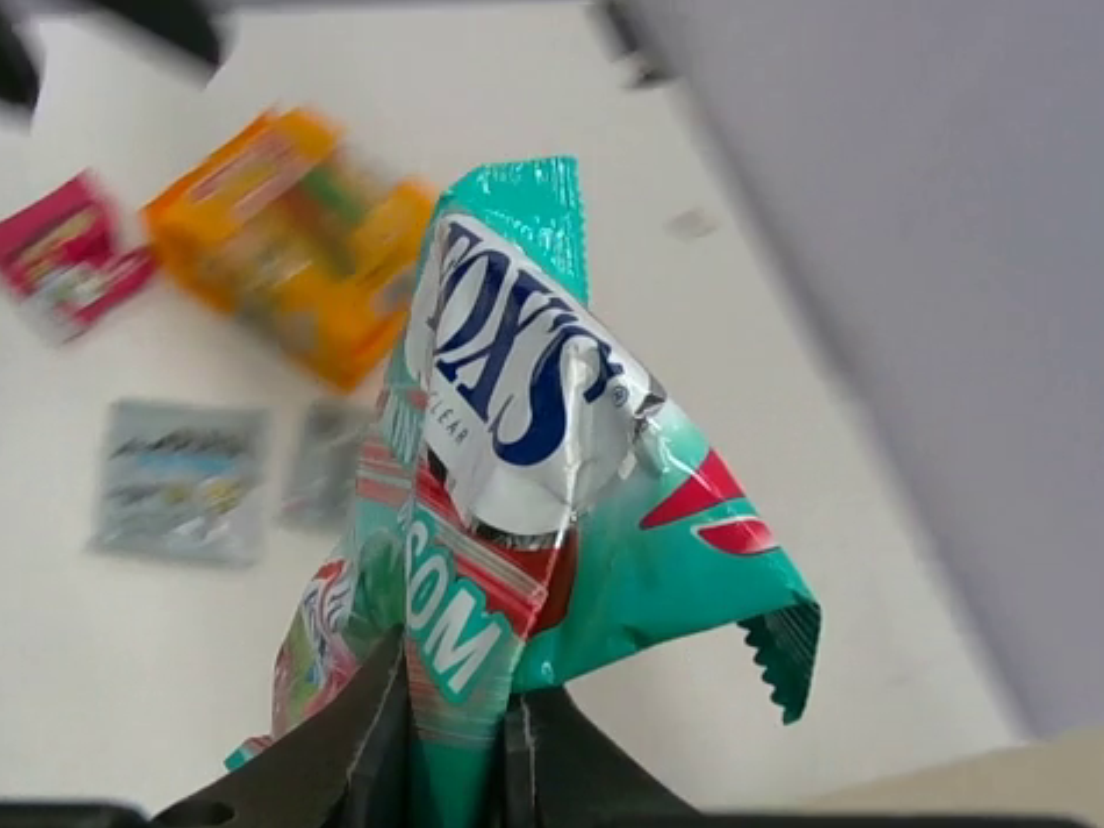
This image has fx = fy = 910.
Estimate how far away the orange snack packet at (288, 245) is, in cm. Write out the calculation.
Physical size ≈ 13.1 cm
Endpoints: (242, 317), (349, 154)
Size in pixels = √((349 − 242)² + (317 − 154)²) = 195 px
Distance from the camera = focal length × physical size ÷ size in pixels = 910 × 13.1 ÷ 195 = 61.1 cm
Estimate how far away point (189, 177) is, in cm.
56.3
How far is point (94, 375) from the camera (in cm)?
56.2
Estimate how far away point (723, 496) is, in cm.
10.5
